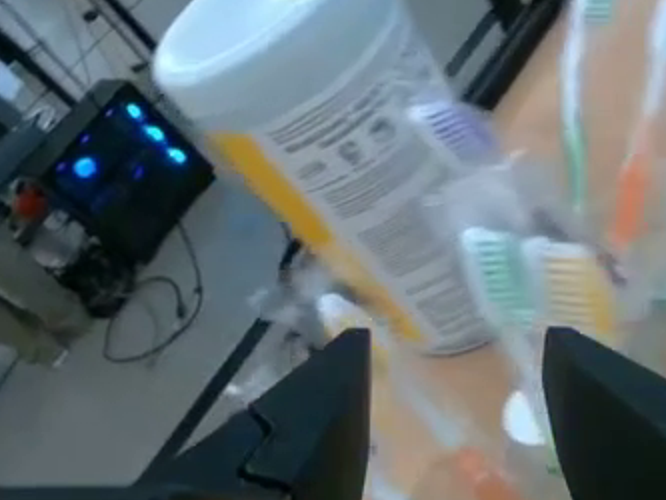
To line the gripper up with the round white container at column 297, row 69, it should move 46 millimeters left and 32 millimeters up.
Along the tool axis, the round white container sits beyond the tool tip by 147 millimeters.
